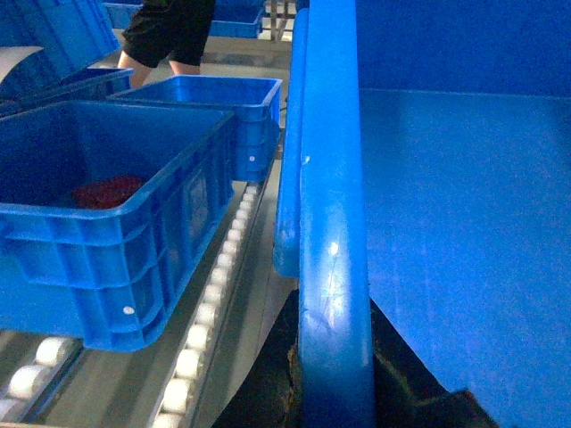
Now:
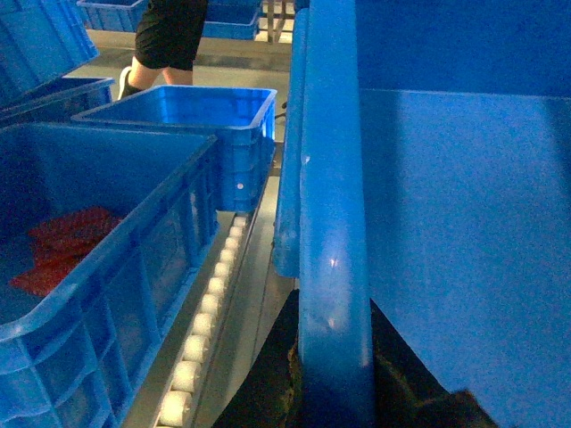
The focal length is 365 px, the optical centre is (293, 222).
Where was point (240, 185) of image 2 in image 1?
[252, 158]
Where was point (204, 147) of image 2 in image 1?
[224, 119]
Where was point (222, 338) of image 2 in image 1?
[241, 275]
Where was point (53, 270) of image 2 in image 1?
hidden
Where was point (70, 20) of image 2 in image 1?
[98, 16]
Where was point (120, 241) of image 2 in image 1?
[171, 173]
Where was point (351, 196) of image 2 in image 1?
moved
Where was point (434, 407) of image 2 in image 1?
on the gripper
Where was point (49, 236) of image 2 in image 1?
[91, 195]
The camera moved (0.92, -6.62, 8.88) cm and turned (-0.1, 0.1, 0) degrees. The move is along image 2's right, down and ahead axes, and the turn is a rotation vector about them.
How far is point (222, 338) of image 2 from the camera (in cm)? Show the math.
Same point in image 1: (241, 275)
Lens distortion: small
With the camera's turn undone = (241, 275) rotated by (0.1, -0.1, 0) degrees = (240, 274)
Shift in y = 274 - 338 = -64 px
Pixels from centre = 274 - 222 = 52 px
Depth = (focal length * move down - pixels from centre * move ahead) / shift = (365 * (-6.62) - 52 * 8.88) / (-64) = (-2416.3 - 461.76) / (-64) = -2878.06 / (-64) = 45.0 cm
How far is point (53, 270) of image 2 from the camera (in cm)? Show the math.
Same point in image 1: hidden, so can't triangulate
Depth: about 46.5 cm
